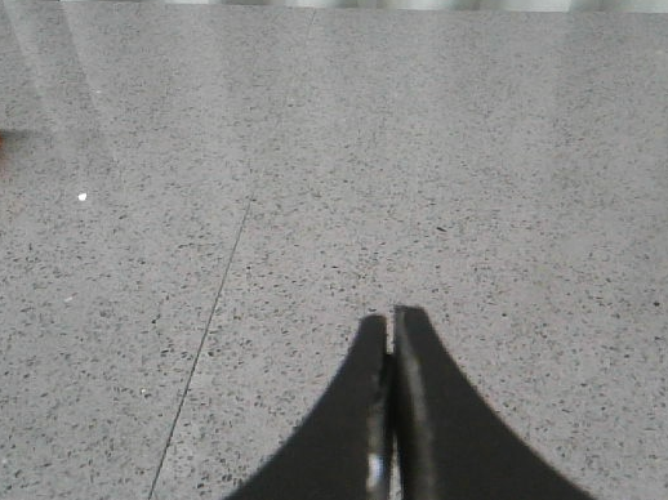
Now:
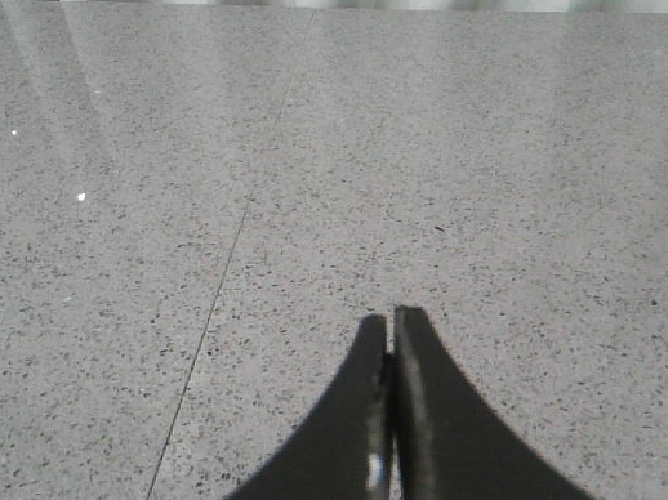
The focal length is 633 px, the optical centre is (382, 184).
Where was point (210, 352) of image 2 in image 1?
[211, 353]
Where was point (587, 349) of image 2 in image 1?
[589, 351]
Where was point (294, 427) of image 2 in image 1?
[295, 428]
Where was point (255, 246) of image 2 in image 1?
[257, 247]
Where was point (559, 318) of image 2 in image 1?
[561, 320]
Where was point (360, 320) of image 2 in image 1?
[360, 320]
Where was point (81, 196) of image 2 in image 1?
[82, 196]
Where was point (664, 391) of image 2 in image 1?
[667, 392]
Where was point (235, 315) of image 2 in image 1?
[236, 315]
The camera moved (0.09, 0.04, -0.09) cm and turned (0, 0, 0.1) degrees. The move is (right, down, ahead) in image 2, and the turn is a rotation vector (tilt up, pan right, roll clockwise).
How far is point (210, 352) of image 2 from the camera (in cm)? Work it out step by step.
Same point in image 1: (211, 353)
Lens distortion: small
With the camera's turn undone = (211, 353) rotated by (0, 0, -0.1) degrees = (211, 353)
Disparity in x = 211 − 210 = 1 px, too small to triangulate
Estimated depth ≈ 31.8 cm
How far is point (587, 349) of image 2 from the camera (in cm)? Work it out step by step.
Same point in image 1: (589, 351)
Lens distortion: small
With the camera's turn undone = (589, 351) rotated by (0, 0, -0.1) degrees = (589, 351)
Disparity in x = 589 − 587 = 2 px, too small to triangulate
Estimated depth ≈ 32.1 cm
